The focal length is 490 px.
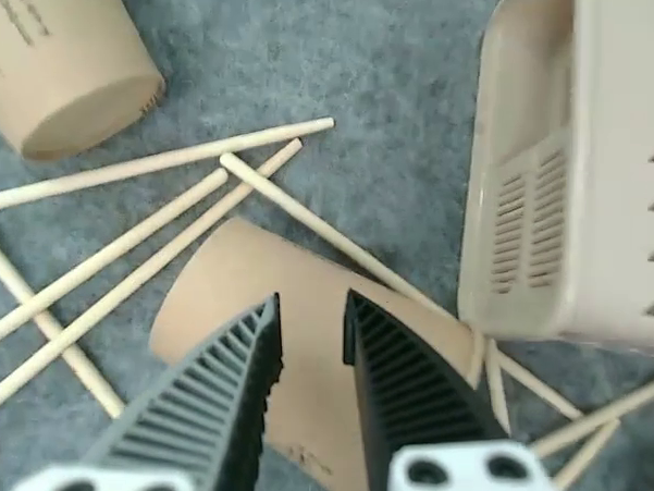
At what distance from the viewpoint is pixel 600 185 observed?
0.142m

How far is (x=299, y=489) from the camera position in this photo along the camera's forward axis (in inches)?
7.23

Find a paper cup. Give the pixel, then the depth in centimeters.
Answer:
[313, 262], 16.7 centimeters

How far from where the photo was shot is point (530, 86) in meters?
0.200

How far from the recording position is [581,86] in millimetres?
146

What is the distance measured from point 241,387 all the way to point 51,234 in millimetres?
112

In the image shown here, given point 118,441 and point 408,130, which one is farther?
point 408,130

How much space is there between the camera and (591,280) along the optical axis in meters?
0.140

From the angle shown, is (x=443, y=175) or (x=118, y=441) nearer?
(x=118, y=441)

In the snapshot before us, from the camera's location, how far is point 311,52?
0.195m

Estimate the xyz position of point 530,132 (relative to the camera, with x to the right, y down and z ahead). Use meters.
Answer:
(0.081, -0.045, 0.198)

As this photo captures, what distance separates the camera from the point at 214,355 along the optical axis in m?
0.108

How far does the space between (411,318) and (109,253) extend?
0.344 ft

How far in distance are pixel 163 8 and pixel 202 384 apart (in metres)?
0.151

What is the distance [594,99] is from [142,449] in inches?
5.76

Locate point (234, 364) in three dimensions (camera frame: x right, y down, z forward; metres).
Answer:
(-0.019, 0.025, 0.103)

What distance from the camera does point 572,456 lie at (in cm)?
19.4

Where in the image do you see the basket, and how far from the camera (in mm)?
(628, 152), 144 mm
